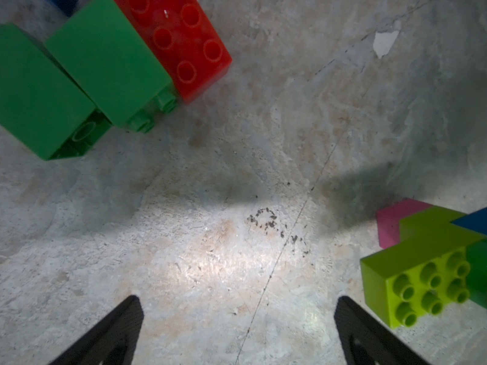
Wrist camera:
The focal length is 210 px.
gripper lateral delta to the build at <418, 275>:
Right: 9 cm.
